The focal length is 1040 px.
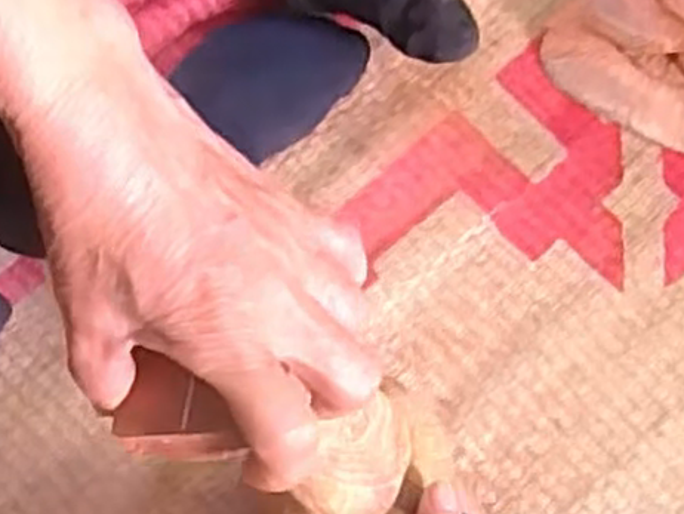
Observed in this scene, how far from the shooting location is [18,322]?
1.772 ft

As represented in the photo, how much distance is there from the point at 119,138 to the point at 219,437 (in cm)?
10.7

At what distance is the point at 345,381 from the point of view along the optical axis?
0.338 meters

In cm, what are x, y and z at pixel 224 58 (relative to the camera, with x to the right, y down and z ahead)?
(-6.6, -11.0, 58.3)

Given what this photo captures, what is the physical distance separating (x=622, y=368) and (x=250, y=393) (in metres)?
0.298

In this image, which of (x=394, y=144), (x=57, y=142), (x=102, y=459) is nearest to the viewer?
(x=57, y=142)

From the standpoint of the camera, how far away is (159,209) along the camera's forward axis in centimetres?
31.2

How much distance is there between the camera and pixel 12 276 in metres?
0.549

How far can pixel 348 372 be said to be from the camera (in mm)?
339

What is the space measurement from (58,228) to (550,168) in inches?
13.68

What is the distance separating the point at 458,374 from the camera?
1.800 feet

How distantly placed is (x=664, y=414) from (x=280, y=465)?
29.6 cm

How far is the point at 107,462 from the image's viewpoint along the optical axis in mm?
512

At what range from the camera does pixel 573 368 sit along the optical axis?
55.2cm

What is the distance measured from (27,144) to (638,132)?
1.300 ft

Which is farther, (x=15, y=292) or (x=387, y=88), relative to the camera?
(x=387, y=88)

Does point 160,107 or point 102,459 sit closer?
point 160,107

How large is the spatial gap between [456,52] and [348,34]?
0.316 feet

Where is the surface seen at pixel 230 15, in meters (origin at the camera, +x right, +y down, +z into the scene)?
(-0.066, -0.139, 0.609)

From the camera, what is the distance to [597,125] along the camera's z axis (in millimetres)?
604

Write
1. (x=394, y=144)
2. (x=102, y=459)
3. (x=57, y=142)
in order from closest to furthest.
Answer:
(x=57, y=142), (x=102, y=459), (x=394, y=144)

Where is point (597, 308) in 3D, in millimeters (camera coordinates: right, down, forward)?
(136, 28, 565)
